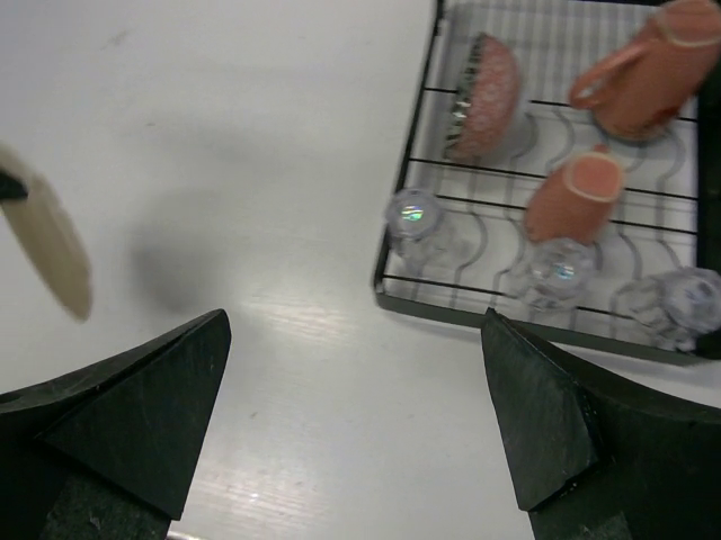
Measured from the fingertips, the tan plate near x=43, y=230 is 28.0cm away.
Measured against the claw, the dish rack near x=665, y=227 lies right.
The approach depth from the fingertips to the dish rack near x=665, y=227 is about 21.9cm.
